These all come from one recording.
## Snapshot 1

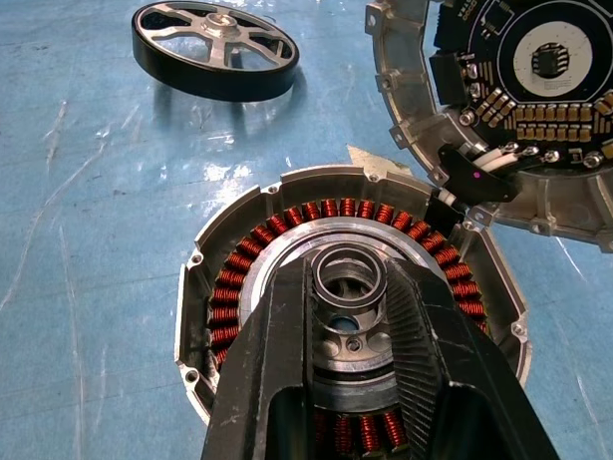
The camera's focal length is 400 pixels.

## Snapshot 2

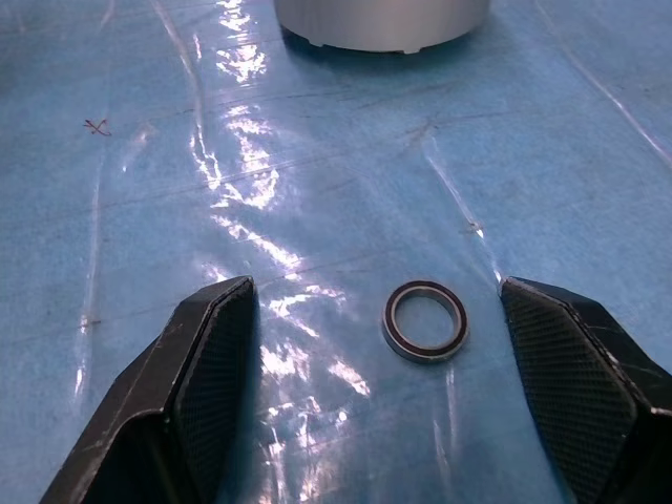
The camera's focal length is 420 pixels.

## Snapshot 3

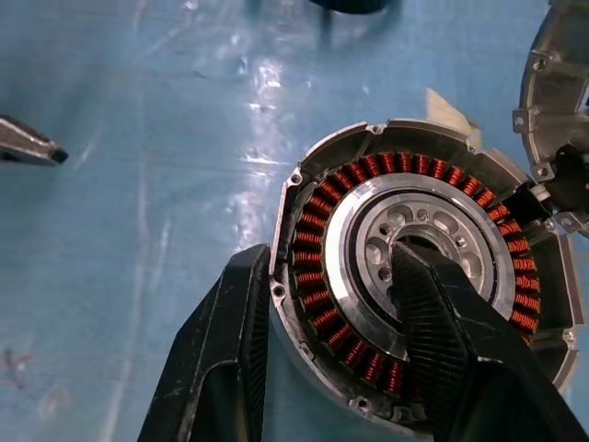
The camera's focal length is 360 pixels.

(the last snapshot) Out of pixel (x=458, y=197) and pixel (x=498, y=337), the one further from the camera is pixel (x=458, y=197).
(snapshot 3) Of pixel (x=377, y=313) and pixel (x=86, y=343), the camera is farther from pixel (x=86, y=343).
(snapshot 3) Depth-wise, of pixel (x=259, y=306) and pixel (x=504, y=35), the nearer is pixel (x=259, y=306).
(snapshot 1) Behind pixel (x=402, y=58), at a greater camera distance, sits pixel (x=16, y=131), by 0.091 m.
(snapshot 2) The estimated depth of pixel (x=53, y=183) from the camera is 0.133 m.
